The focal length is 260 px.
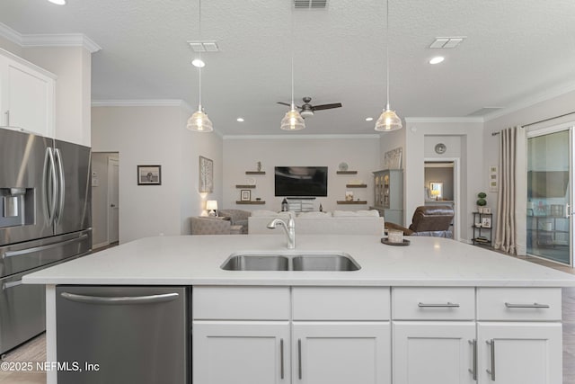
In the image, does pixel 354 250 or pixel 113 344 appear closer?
pixel 113 344

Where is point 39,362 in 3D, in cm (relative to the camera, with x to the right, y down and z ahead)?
(-182, 126, 194)

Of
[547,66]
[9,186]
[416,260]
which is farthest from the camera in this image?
[547,66]

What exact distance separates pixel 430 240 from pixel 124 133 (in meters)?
5.12

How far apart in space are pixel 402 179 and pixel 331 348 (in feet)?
18.5

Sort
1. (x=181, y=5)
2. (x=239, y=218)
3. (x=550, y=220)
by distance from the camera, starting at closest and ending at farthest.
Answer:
(x=181, y=5) < (x=550, y=220) < (x=239, y=218)

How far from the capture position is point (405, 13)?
2434 millimetres

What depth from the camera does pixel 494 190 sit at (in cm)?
563

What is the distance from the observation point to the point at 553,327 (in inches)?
46.6

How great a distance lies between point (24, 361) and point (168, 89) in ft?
12.0

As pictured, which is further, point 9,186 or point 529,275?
point 9,186

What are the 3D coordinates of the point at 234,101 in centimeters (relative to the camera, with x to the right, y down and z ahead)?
(-96, -164, 476)

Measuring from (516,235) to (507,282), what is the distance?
5.11 m

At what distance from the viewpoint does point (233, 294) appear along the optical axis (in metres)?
1.23

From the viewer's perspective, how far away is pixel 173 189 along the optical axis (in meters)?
4.81

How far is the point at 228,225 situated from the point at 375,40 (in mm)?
3768

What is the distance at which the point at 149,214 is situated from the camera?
4.79 m

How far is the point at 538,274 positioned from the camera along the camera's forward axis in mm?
1234

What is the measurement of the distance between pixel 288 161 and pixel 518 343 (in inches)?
267

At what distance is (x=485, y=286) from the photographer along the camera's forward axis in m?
1.19

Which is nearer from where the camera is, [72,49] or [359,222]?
[72,49]

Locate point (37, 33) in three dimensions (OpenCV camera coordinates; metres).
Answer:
(-2.58, -1.63, 2.72)

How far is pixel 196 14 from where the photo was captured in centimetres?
244
